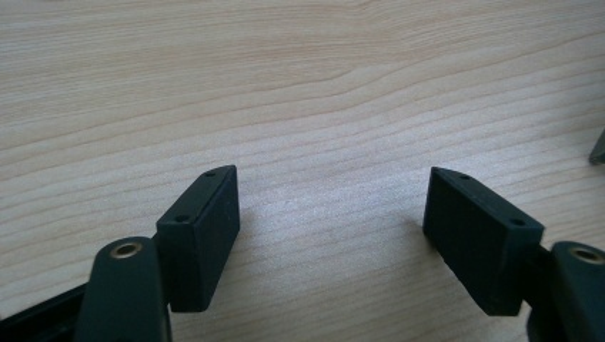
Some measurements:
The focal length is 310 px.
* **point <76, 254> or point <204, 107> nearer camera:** point <76, 254>
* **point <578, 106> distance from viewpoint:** 137 mm
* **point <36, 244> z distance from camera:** 107 mm
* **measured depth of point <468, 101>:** 139 mm
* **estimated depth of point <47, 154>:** 124 mm
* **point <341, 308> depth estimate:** 99 mm
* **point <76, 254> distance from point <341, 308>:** 92 mm
